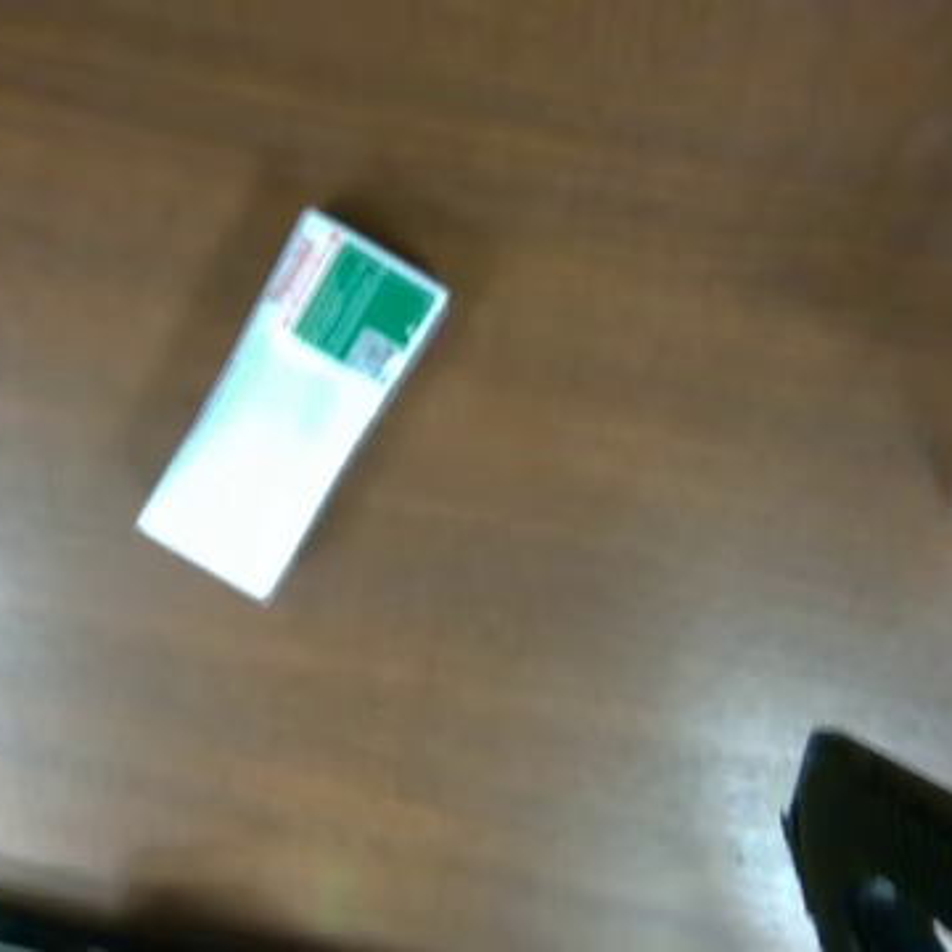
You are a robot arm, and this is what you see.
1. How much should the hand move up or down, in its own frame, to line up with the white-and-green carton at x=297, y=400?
down 29mm
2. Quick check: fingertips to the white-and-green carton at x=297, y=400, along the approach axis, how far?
around 193mm
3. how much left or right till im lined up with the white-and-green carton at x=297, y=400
left 29mm
